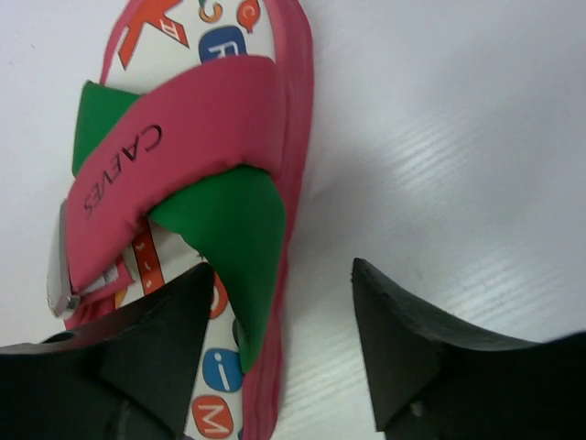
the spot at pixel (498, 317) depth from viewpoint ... 18 cm
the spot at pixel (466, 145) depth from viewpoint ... 17 cm
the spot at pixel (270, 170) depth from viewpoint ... 12 cm
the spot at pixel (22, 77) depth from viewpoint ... 21 cm
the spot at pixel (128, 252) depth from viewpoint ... 17 cm
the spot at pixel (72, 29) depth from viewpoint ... 20 cm
